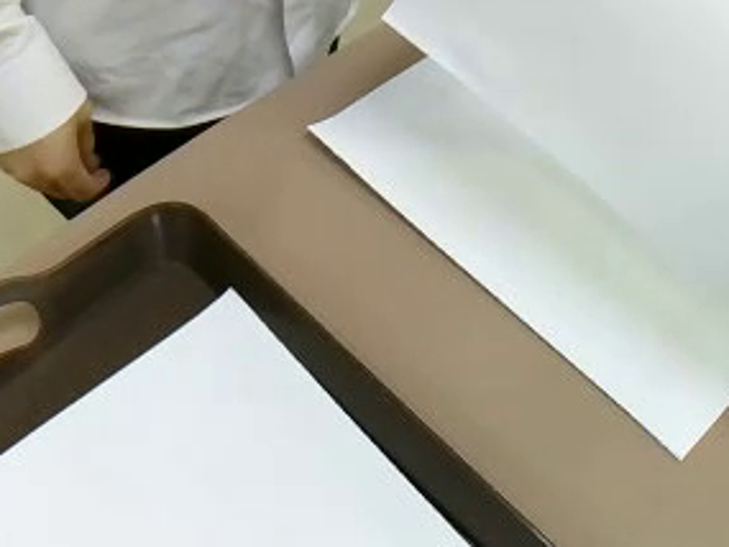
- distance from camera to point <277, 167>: 552 mm.
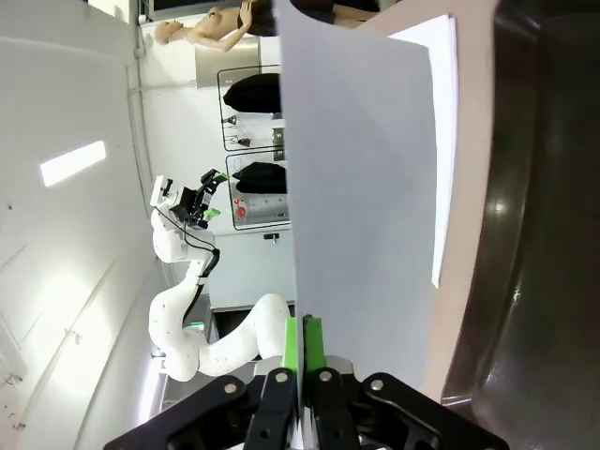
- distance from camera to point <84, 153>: 2536 mm.
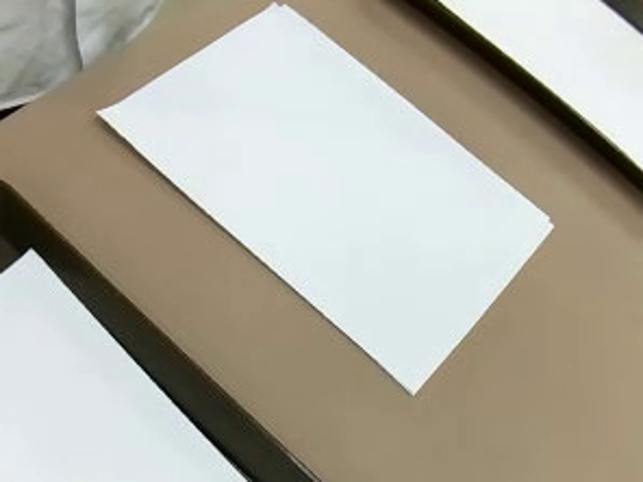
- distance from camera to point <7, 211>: 464 mm.
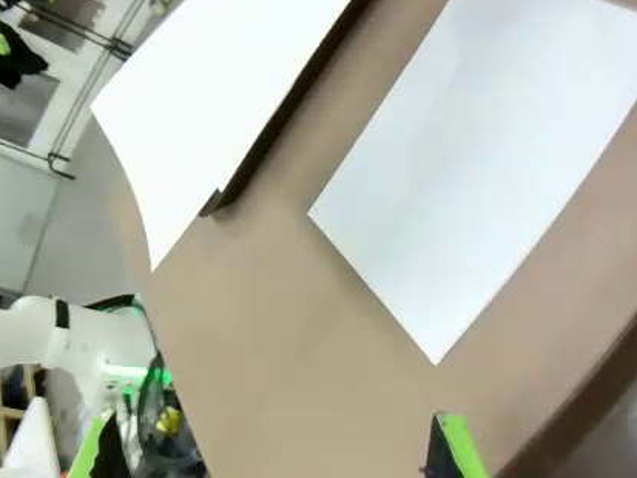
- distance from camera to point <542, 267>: 349 mm.
